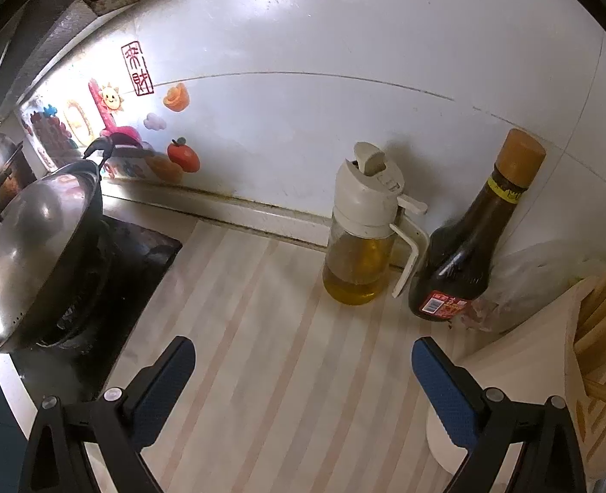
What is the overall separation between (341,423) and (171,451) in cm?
20.1

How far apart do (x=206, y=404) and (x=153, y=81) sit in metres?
0.391

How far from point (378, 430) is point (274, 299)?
200 mm

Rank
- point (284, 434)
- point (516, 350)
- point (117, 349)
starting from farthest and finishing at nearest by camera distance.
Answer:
1. point (117, 349)
2. point (284, 434)
3. point (516, 350)

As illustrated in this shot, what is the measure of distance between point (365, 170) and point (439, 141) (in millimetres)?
84

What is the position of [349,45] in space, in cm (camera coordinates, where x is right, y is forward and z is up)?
(3.7, 16.3, 16.1)

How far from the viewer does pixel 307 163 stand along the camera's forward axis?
0.281 metres

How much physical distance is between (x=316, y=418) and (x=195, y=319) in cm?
19.1

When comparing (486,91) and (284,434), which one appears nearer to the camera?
(486,91)

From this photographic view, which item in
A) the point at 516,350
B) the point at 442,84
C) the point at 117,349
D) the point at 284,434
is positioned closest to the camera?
the point at 516,350

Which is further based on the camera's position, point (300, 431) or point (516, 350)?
point (300, 431)

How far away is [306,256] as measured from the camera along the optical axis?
1.168ft

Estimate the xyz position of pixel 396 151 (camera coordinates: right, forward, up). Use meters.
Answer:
(0.088, 0.228, 0.091)

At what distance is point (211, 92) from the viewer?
0.783 feet

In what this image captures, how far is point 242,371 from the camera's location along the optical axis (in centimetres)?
26.9

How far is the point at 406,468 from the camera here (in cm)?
18.9

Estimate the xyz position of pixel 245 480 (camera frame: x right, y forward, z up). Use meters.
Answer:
(-0.062, 0.192, -0.246)

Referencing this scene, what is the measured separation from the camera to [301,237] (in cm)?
36.5

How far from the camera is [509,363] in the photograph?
0.427 ft

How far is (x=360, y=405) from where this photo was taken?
0.788ft

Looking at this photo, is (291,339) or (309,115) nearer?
(309,115)

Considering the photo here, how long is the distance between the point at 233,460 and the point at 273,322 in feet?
0.569

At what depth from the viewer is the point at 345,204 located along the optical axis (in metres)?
0.205
